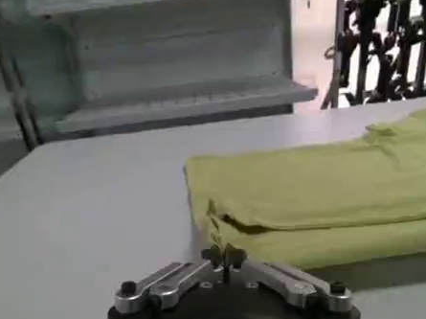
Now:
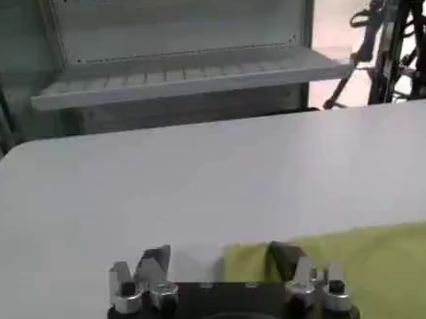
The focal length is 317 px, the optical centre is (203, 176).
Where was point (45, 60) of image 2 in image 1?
[70, 95]
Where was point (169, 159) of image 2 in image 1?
[139, 148]
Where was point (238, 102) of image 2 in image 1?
hidden
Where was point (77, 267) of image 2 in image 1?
[70, 194]
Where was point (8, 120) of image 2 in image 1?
[38, 140]
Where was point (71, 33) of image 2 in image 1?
[91, 73]
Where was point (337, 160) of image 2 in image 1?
[244, 143]
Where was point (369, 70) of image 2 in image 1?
[347, 94]
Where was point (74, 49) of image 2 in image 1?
[93, 86]
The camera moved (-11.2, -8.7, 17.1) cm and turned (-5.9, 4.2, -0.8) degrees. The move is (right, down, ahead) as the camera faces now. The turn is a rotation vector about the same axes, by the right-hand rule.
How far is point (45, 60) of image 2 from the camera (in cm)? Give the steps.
In image 1: (70, 95)
Lens distortion: small
With the camera's turn undone = (70, 95) rotated by (5.9, -4.2, 0.8) degrees = (38, 53)
Shift in x = 38 - 45 = -7 px, too small to triangulate
Depth by eye: about 101.8 cm
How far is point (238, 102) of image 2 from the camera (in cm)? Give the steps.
In image 1: hidden, so can't triangulate
Depth by eye: about 125.6 cm
